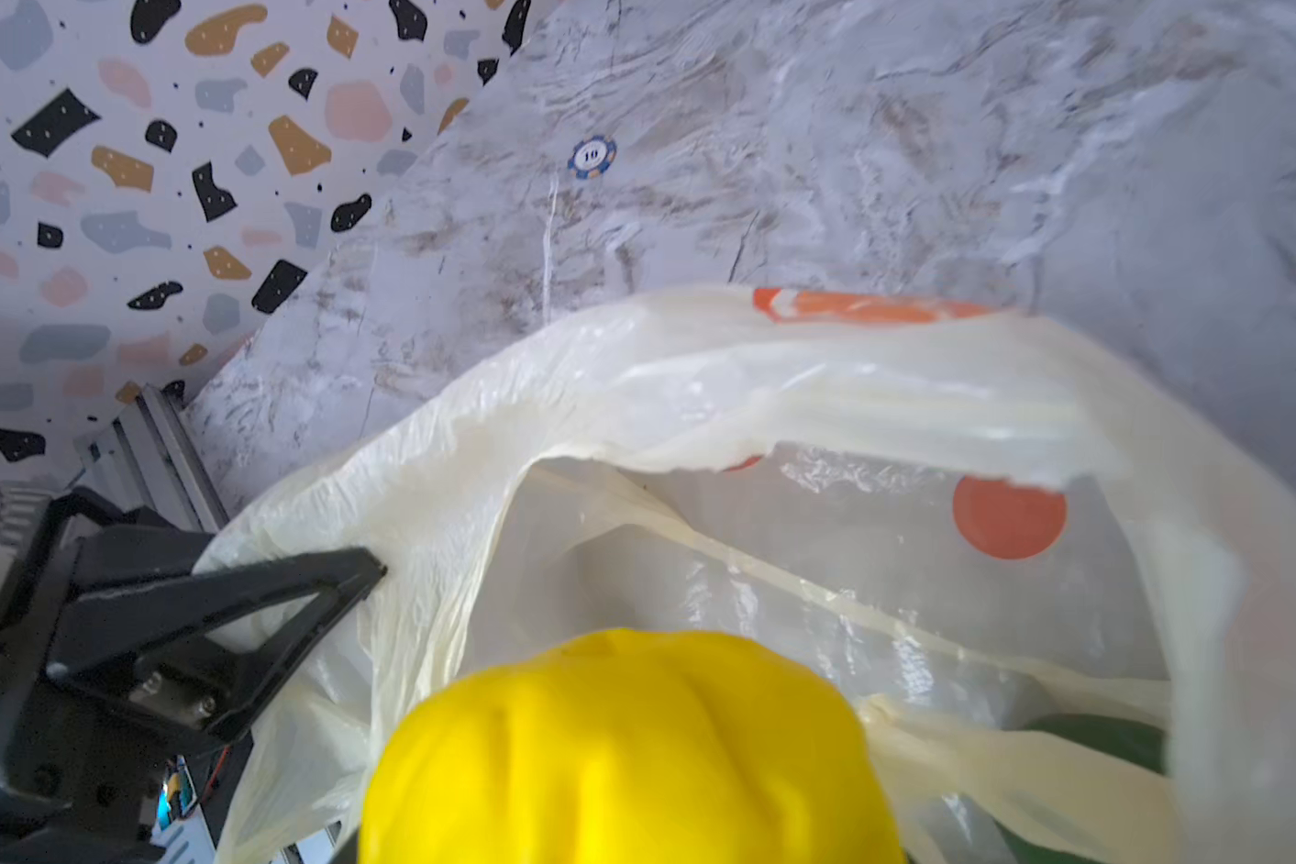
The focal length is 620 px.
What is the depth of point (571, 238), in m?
0.465
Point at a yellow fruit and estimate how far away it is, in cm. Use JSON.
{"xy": [631, 834], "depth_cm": 6.1}
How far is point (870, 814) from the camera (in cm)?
6.9
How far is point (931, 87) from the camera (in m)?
0.403
